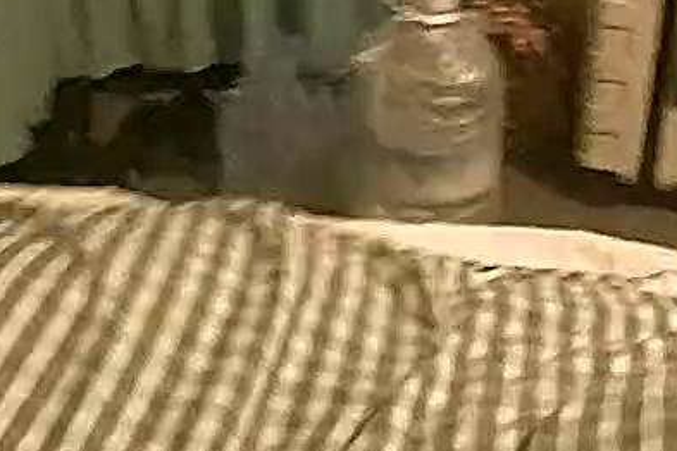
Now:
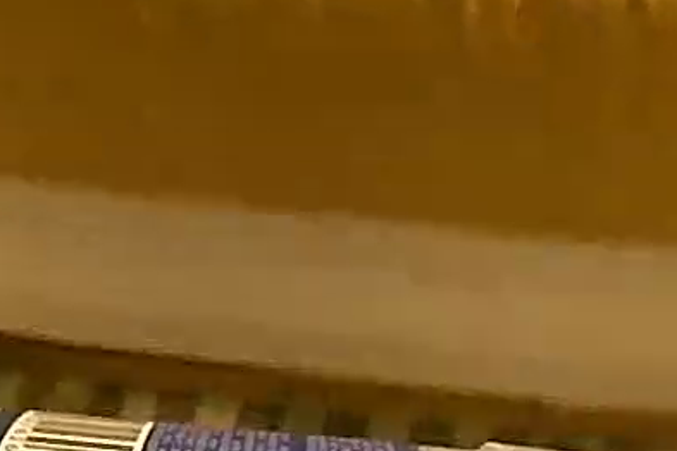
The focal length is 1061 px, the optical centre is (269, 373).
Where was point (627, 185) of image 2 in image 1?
out of view
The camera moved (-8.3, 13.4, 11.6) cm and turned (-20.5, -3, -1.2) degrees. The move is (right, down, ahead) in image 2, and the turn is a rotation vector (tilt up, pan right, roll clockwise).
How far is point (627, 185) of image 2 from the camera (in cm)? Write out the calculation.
Same point in image 1: out of view, so can't triangulate
Depth by eye ~ 13.7 cm
